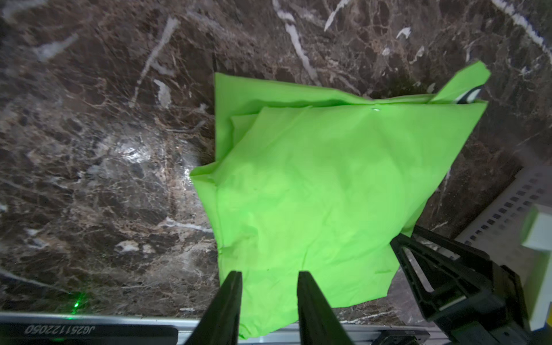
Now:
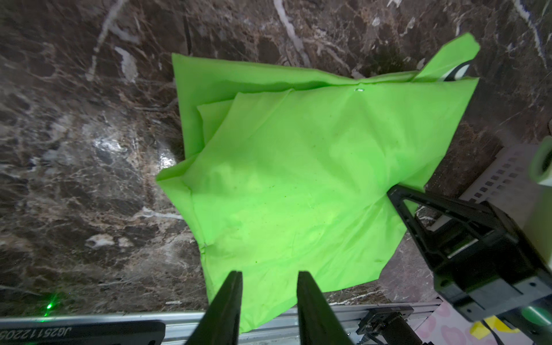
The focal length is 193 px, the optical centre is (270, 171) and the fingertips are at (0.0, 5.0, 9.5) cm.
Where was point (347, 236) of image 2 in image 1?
[356, 251]
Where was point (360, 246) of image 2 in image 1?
[368, 263]
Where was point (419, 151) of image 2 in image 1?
[433, 170]
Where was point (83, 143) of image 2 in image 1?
[121, 160]
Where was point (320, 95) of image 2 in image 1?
[337, 112]
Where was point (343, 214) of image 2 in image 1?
[354, 227]
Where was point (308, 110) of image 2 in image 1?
[325, 125]
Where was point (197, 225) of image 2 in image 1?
[218, 224]
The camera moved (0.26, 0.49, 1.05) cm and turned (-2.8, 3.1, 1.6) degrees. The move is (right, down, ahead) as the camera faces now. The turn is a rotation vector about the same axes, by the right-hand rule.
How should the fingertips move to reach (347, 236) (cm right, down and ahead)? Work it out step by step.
Match in image 1: (356, 251)
Lens distortion: small
Corrected for the turn = (356, 251) rotated by (2.8, -3.1, -1.6) degrees = (344, 236)
Disparity in x = 344 - 347 = -3 px, too small to triangulate
Estimated depth ≈ 21.4 cm
Right of the camera ≈ 8.5 cm
Down from the camera ≈ 6.7 cm
From the fingertips = (right, down, depth) - fingertips = (8.5, 6.7, 21.4) - (0.0, 5.0, 9.5) = (8.5, 1.7, 11.9) cm
Between the fingers? no
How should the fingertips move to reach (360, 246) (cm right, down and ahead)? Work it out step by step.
Match in image 1: (368, 263)
Lens distortion: small
Corrected for the turn = (368, 263) rotated by (2.8, -3.1, -1.6) degrees = (356, 247)
Disparity in x = 356 - 360 = -4 px, too small to triangulate
Estimated depth ≈ 23.4 cm
Right of the camera ≈ 10.9 cm
Down from the camera ≈ 8.5 cm
From the fingertips = (right, down, depth) - fingertips = (10.9, 8.5, 23.4) - (0.0, 5.0, 9.5) = (10.9, 3.5, 13.9) cm
Between the fingers? no
